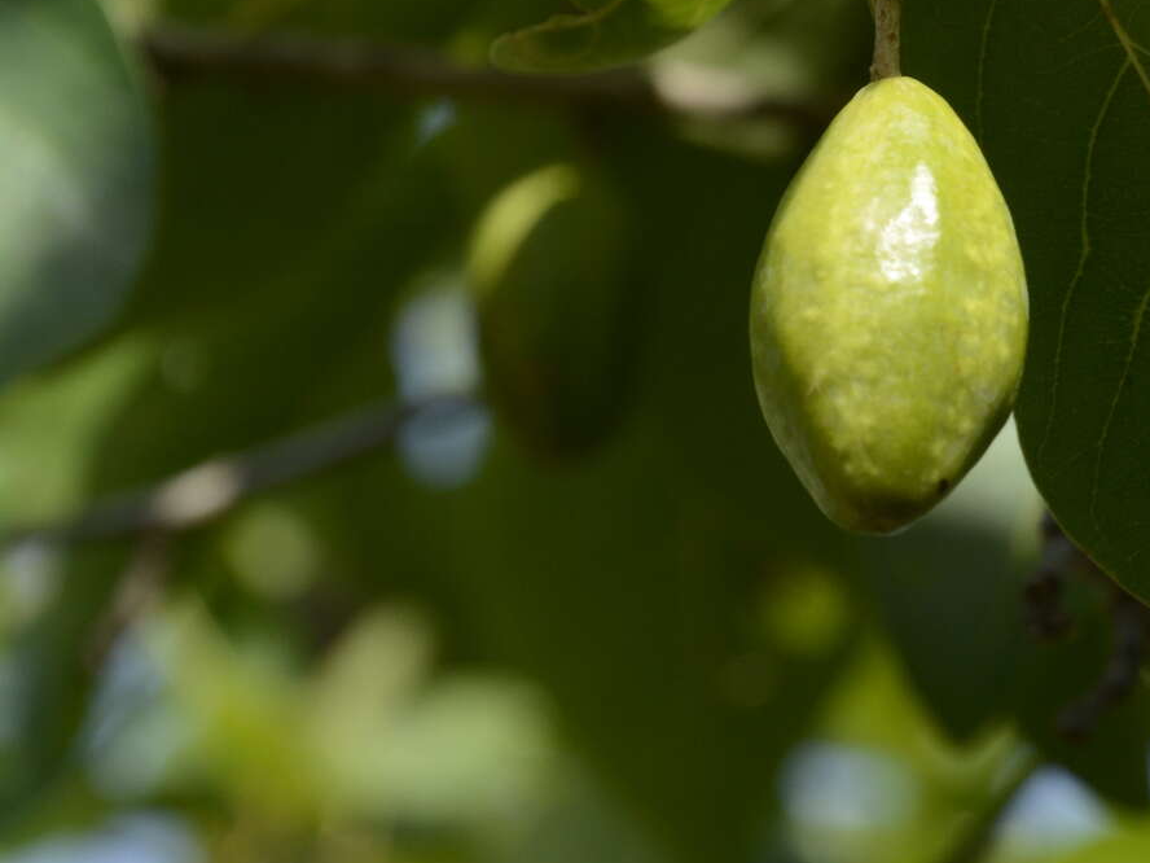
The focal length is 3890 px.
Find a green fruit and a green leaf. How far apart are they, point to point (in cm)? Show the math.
Green fruit: at (889, 311), depth ≈ 30.6 cm
Green leaf: at (1132, 236), depth ≈ 33.9 cm
Offset across the image ≈ 2.2 cm
Depth offset = 33.9 − 30.6 = 3.3 cm
Distance = √(offset across the image² + depth offset²) = √(2.2² + 3.3²) = 4.0 cm
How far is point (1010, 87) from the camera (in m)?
0.351
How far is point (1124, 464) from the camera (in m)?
0.338
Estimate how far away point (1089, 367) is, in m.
0.343
